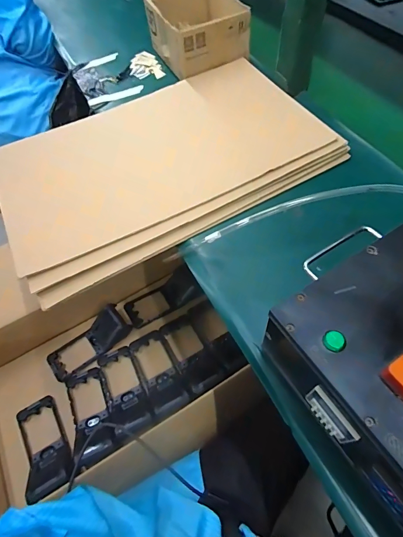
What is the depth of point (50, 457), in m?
0.598
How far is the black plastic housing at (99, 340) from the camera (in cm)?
71.3
